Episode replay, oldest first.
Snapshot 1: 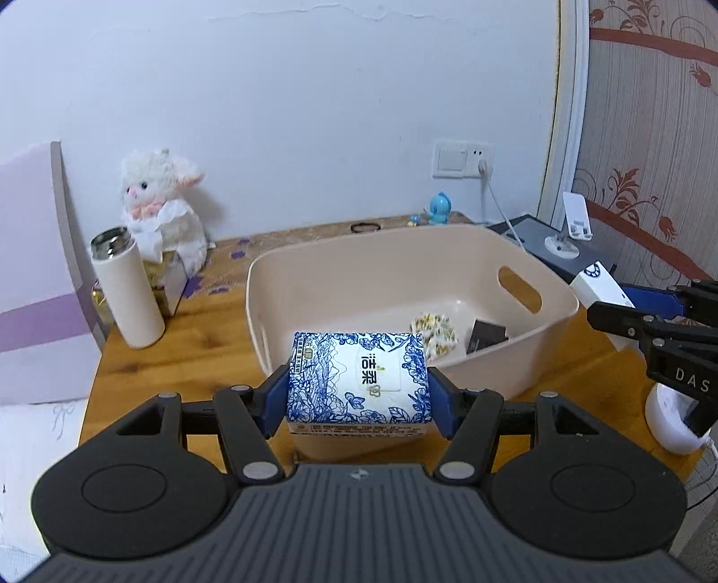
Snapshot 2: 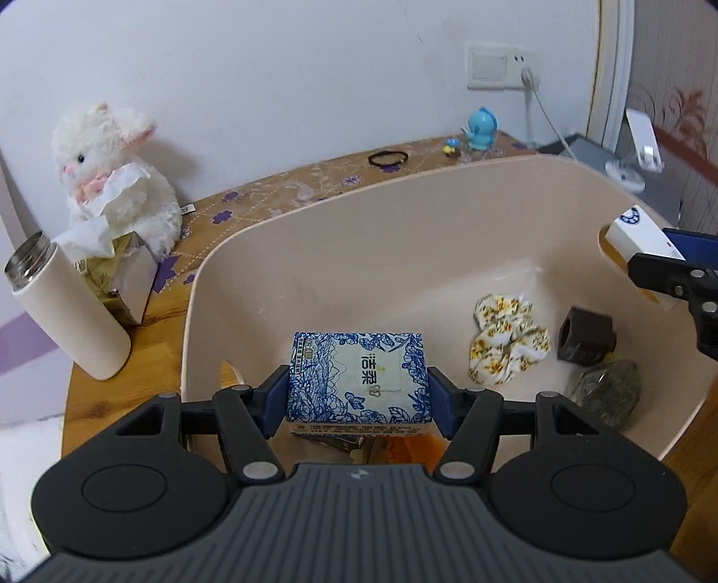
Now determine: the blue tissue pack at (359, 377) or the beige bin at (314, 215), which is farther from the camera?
beige bin

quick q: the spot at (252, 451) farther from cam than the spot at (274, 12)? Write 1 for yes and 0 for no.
0

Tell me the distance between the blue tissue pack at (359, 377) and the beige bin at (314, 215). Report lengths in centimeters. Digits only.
10.4

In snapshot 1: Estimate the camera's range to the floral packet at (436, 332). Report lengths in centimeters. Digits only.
38.1

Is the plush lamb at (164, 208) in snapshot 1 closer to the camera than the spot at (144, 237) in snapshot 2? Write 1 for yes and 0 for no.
0

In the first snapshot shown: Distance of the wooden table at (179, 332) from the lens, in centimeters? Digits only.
40.2

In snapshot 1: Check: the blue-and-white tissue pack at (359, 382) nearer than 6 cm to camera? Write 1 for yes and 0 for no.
0

